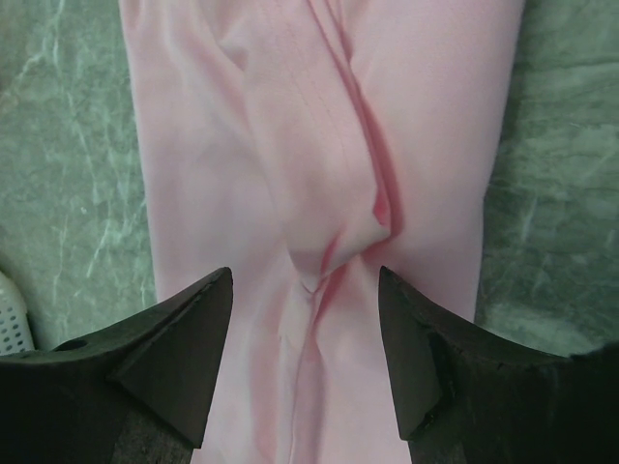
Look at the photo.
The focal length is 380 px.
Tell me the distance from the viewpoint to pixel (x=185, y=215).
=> 0.240 m
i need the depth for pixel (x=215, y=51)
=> 0.188 m
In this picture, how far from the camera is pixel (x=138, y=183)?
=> 0.263 m
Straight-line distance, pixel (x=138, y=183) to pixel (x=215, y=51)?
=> 0.119 m
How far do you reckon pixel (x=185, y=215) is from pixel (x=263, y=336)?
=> 0.090 m
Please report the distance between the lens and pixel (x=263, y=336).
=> 0.220 m
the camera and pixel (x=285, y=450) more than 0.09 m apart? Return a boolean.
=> true
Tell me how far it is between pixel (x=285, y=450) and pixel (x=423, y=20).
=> 0.229 m
